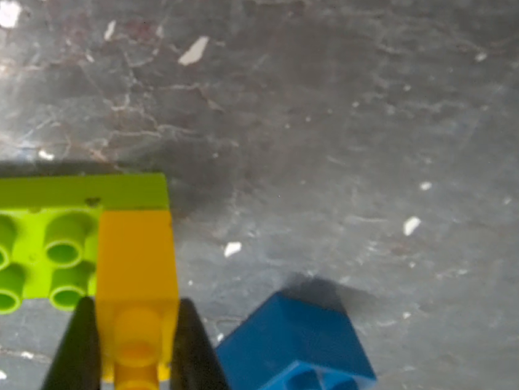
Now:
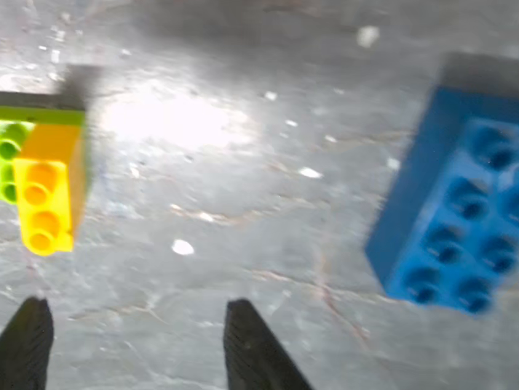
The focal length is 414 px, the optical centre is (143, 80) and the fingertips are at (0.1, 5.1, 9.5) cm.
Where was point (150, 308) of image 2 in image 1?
out of view
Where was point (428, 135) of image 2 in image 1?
[255, 326]
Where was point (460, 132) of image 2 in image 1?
[285, 366]
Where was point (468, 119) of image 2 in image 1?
[295, 361]
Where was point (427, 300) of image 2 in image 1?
out of view
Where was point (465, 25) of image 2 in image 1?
[315, 257]
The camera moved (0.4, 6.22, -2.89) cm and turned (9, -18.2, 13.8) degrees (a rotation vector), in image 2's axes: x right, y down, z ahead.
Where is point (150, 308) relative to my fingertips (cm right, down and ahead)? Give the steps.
In image 1: out of view, so can't triangulate
Depth ≈ 17.8 cm
Right of the camera ≈ 0.3 cm
Down from the camera ≈ 9.1 cm
Offset = (right, down, depth) − fingertips = (0.3, 9.1, 17.8) − (0.1, 5.1, 9.5) = (0.2, 4.0, 8.3) cm
Between the fingers? no
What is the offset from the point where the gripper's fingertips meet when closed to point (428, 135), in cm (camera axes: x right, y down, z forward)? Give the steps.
In image 1: (255, 326)
Lens distortion: small
Corrected for the turn = (255, 326) rotated by (-9, 18.2, -13.8) degrees = (531, 421)
Parallax in y = 421 − 135 = 286 px
Pixels from centre = 421 − 80 = 341 px
Depth = (focal length × move down − pixels from centre × move ahead) ÷ parallax = (414 × 6.22 − 341 × (-2.89)) ÷ 286 = (2575.08 − (-985.49)) ÷ 286 = 3560.57 ÷ 286 = 12.4 cm
Right of the camera ≈ 8.6 cm
Down from the camera ≈ 1.5 cm
Offset = (right, down, depth) − fingertips = (8.6, 1.5, 12.4) − (0.1, 5.1, 9.5) = (8.5, -3.6, 2.9) cm
Between the fingers? no
